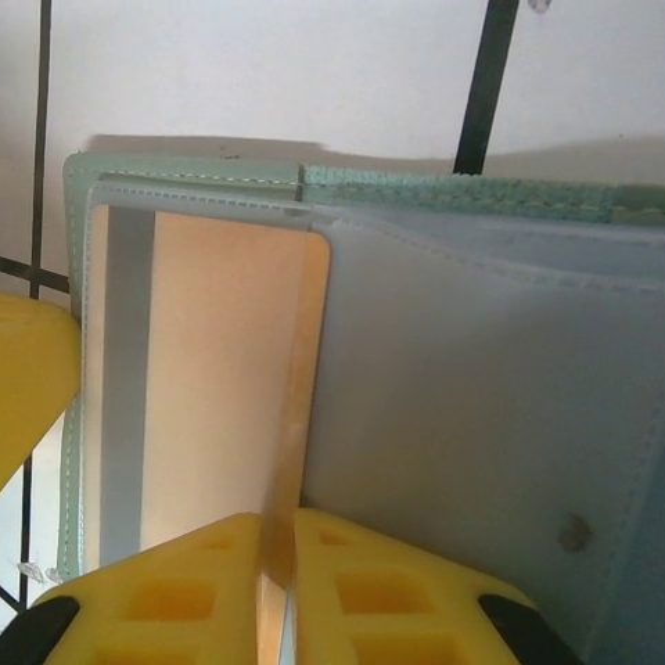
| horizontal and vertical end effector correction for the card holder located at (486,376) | right: 27 mm, up: 36 mm |
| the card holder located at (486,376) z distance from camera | 72 mm |
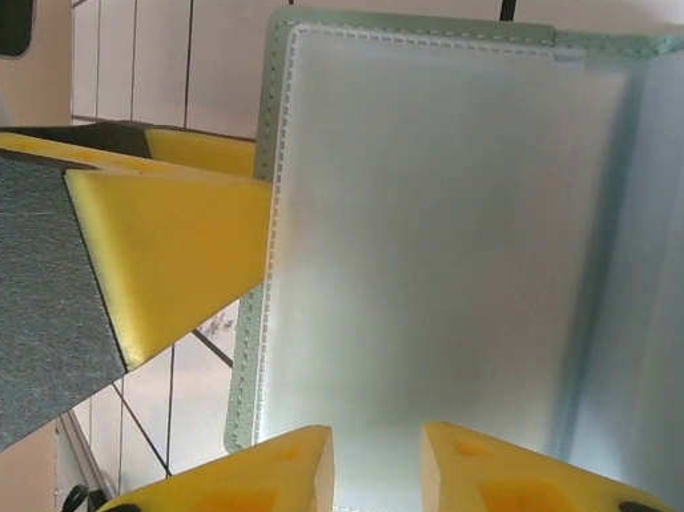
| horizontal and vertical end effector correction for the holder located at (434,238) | right: 11 mm, up: 31 mm |
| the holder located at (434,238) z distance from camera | 100 mm |
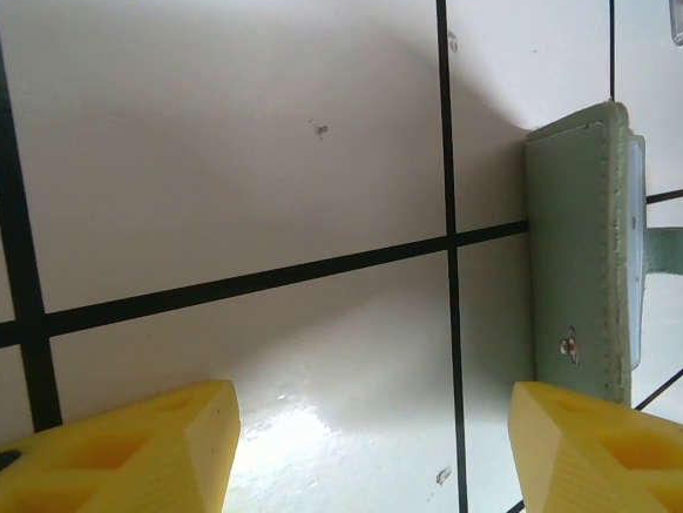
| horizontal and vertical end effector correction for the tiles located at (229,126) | left: 29 mm, up: 50 mm |
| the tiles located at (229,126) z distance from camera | 92 mm |
